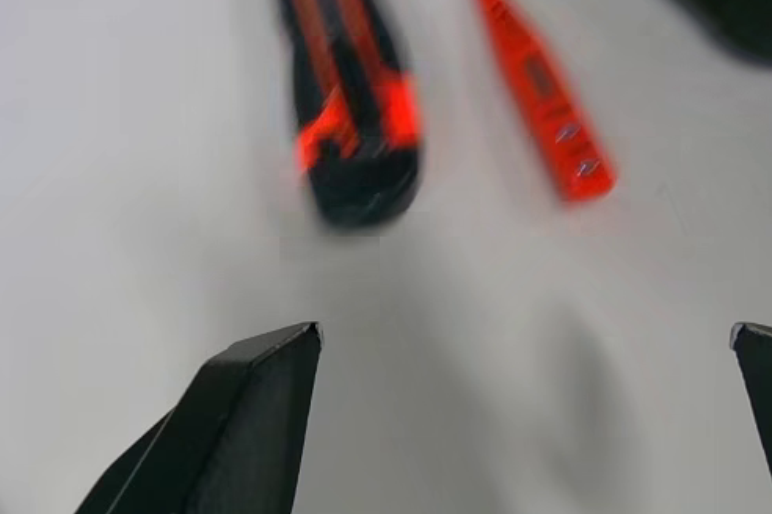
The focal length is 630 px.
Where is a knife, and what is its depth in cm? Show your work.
Position in the image: (347, 91)
Edges: (294, 85), (403, 69)
Size in the image = √((403 - 294)² + (85 - 69)²) = 110 px
Actual size ≈ 3.3 cm
Distance = focal length · actual size / size in the image = 630 · 3.3 / 110 = 18.9 cm
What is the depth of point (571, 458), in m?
0.170
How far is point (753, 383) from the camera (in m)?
0.099
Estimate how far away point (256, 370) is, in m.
0.077
